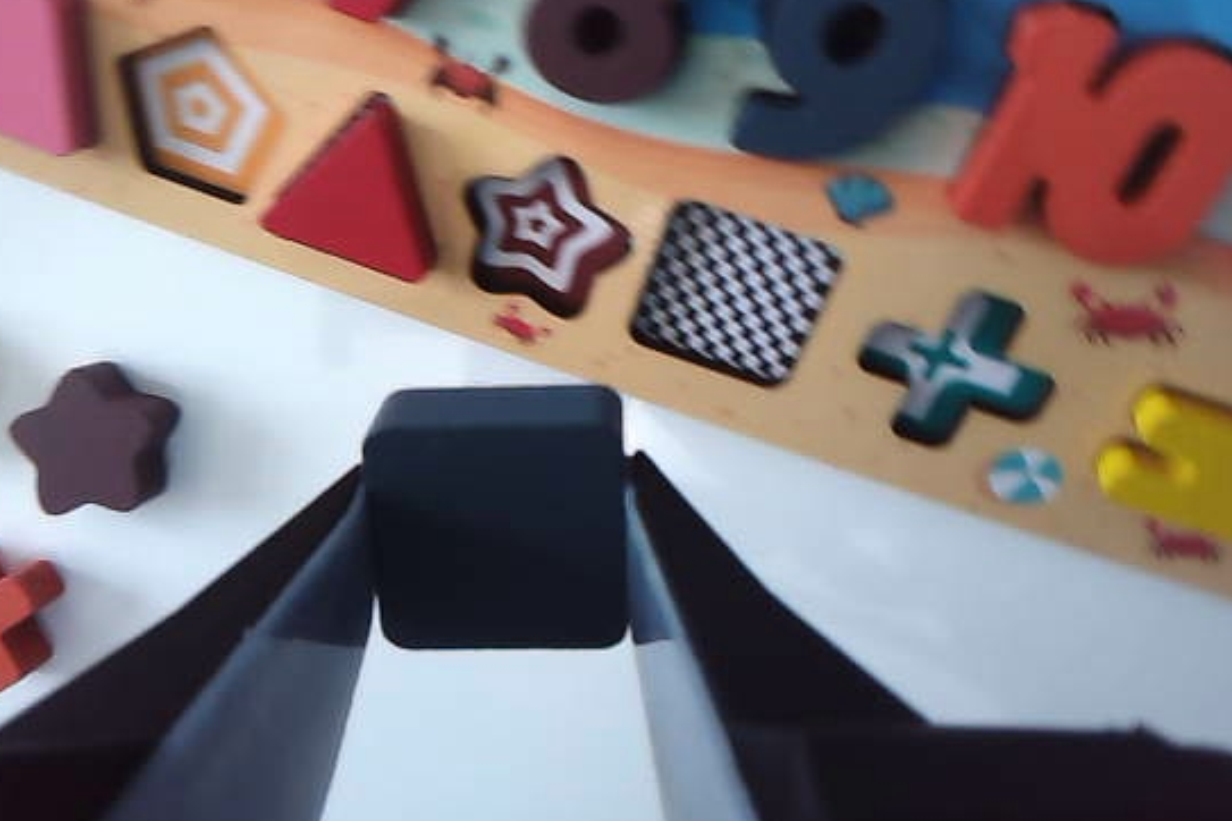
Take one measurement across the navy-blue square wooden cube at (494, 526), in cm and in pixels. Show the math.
Physical span ~ 3.0 cm
Opposite edges: (494, 388), (494, 647)
Apparent span = 647 - 388 = 259 px
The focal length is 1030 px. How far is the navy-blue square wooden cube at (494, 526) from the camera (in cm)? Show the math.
Depth = focal length * physical span / apparent span = 1030 * 3.0 / 259 = 11.9 cm
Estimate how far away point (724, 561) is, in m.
0.091
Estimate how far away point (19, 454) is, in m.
0.253
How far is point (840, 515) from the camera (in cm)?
22.5
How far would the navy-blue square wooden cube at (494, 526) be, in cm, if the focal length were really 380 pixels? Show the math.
Depth = focal length * physical span / apparent span = 380 * 3.0 / 259 = 4.4 cm
